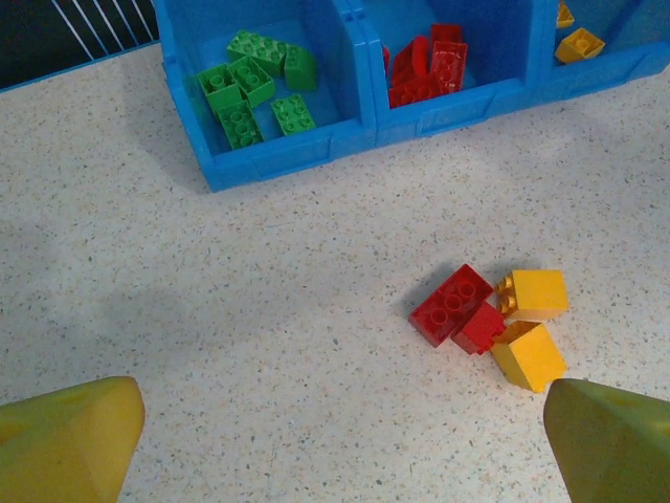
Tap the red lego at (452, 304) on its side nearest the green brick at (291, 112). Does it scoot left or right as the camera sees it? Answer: Right
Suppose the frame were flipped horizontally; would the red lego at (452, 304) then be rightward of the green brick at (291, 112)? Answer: No
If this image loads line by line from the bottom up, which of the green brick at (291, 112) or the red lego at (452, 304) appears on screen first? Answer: The red lego
